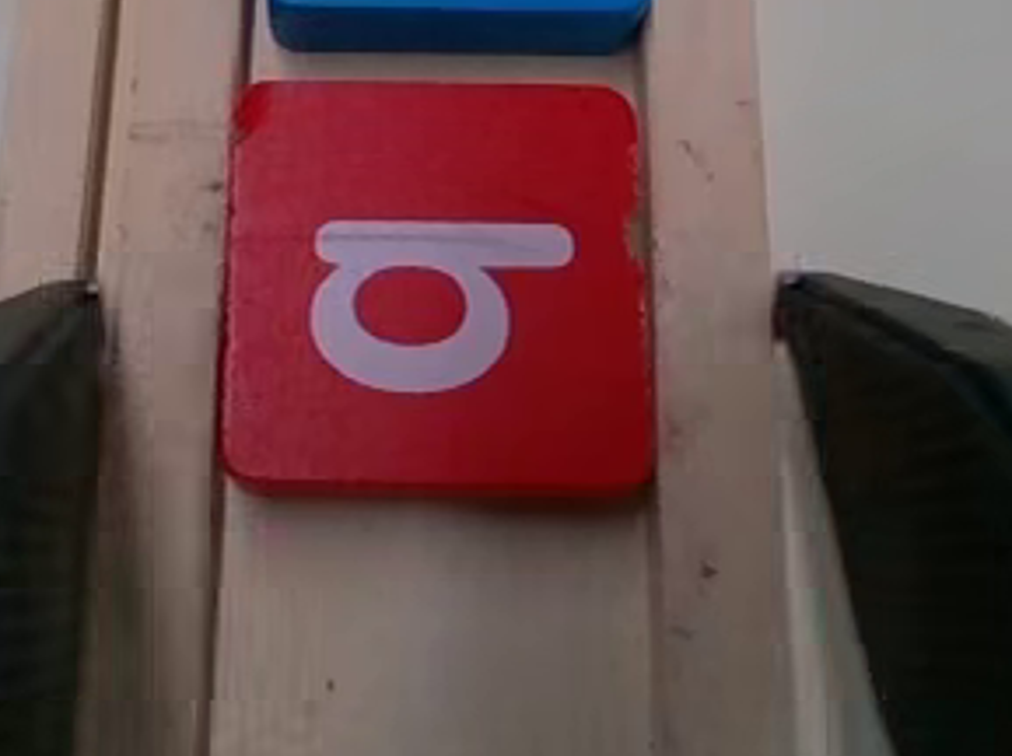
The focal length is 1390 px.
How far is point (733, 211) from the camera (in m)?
0.11
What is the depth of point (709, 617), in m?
0.09
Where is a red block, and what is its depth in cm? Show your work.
Pixel: (435, 334)
Endpoints: (229, 292), (642, 292)
Span in pixels = 642 - 229 = 413 px
True span ~ 2.9 cm
Distance from the camera = focal length * true span / span in pixels = 1390 * 2.9 / 413 = 9.8 cm
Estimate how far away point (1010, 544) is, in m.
0.07
